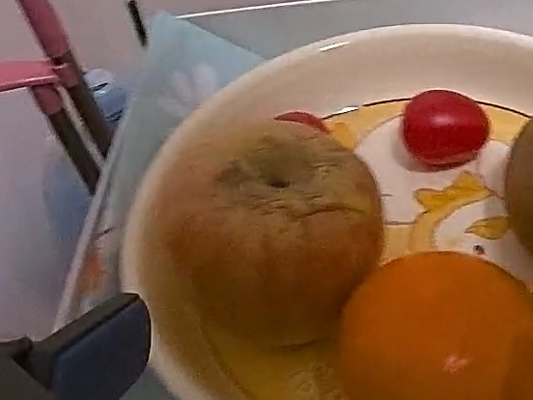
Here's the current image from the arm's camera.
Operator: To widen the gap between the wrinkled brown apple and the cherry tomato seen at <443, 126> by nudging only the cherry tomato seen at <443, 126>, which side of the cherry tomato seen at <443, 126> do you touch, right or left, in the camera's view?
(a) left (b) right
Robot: a
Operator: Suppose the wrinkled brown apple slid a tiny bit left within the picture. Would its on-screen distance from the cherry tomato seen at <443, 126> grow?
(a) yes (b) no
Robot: a
